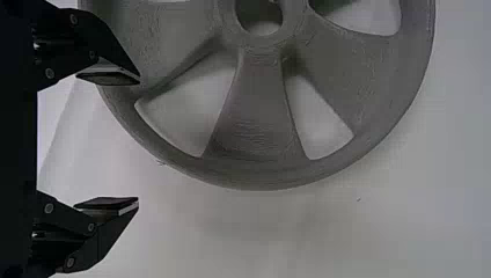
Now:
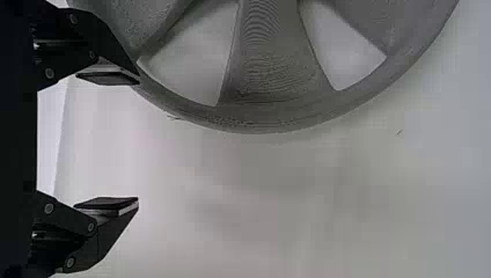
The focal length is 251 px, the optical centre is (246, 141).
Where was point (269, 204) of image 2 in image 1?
[237, 254]
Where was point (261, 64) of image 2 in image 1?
[246, 127]
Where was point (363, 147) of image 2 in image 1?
[327, 211]
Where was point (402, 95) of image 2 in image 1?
[364, 169]
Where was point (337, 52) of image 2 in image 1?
[313, 125]
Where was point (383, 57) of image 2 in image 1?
[351, 136]
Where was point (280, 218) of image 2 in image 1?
[246, 268]
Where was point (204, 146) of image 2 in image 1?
[184, 191]
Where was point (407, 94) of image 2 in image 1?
[368, 168]
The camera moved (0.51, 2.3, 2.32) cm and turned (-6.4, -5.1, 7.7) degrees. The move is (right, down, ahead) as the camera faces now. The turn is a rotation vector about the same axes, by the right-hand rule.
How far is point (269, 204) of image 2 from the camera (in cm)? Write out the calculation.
Match in image 1: (237, 254)
Lens distortion: small
Without the rotation = (237, 254) rotated by (6.4, 5.1, -7.7) degrees = (272, 221)
Disparity in y = 221 - 204 = 17 px
Pixels from centre = 221 - 141 = 80 px
Depth = (focal length · move down - pixels from centre · move ahead) / disparity = (251 · 2.3 - 80 · 2.32) / 17 = (577.3 - 185.6) / 17 = 391.7 / 17 = 23.0 cm
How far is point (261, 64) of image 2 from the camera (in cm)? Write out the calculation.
Match in image 1: (246, 127)
Lens distortion: small
Without the rotation = (246, 127) rotated by (6.4, 5.1, -7.7) degrees = (265, 97)
Disparity in y = 97 - 64 = 33 px
Pixels from centre = 97 - 141 = -44 px
Depth = (focal length · move down - pixels from centre · move ahead) / disparity = (251 · 2.3 - (-44) · 2.32) / 33 = (577.3 - (-102.08)) / 33 = 679.38 / 33 = 20.6 cm
